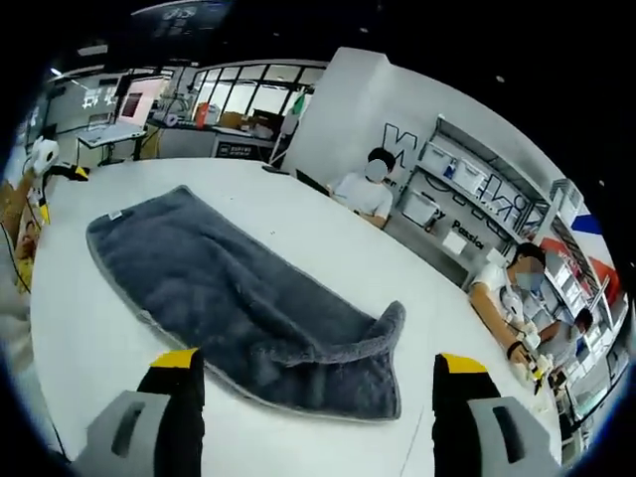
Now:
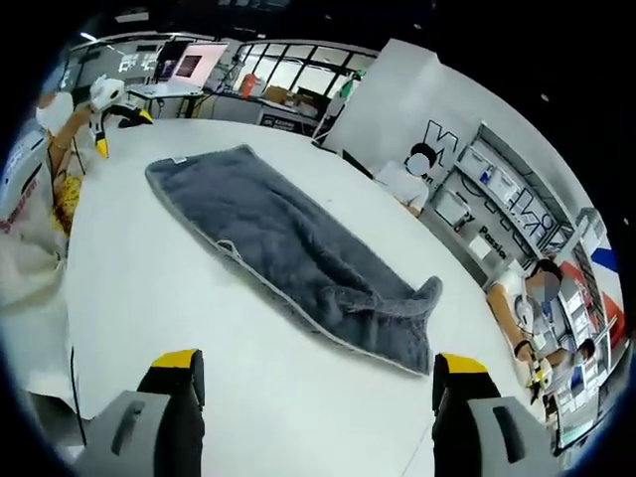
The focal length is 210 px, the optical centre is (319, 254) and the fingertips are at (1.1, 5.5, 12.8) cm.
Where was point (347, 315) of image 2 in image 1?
[285, 371]
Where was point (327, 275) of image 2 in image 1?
[260, 328]
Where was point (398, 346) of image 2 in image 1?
[354, 394]
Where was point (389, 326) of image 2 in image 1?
[341, 372]
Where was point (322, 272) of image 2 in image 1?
[254, 325]
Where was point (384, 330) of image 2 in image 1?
[334, 379]
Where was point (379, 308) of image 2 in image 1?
[319, 360]
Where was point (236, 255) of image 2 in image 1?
[156, 325]
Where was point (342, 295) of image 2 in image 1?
[273, 353]
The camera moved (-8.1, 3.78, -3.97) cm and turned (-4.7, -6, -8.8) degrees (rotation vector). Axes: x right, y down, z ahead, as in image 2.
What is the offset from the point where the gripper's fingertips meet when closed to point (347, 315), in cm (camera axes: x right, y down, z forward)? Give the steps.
Match in image 1: (285, 371)
Lens distortion: too large to triangulate
Depth ≈ 29.7 cm
Right of the camera ≈ 4.0 cm
Down from the camera ≈ 8.9 cm
From the fingertips = (right, down, depth) − fingertips = (4.0, 8.9, 29.7) − (1.1, 5.5, 12.8) = (2.9, 3.4, 16.9) cm
Would the fingertips close on that exact spot? no
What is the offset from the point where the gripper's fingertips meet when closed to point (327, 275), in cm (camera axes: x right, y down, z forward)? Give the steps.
Match in image 1: (260, 328)
Lens distortion: too large to triangulate
Depth ≈ 33.5 cm
Right of the camera = (x − centre x) × depth / focal length = (327 − 319) × 33.5 / 210 = 1.3 cm
Down from the camera = (y − centre y) × depth / focal length = (275 − 254) × 33.5 / 210 = 3.4 cm
From the fingertips = (right, down, depth) − fingertips = (1.3, 3.4, 33.5) − (1.1, 5.5, 12.8) = (0.2, -2.1, 20.7) cm
Would the fingertips close on that exact spot? no
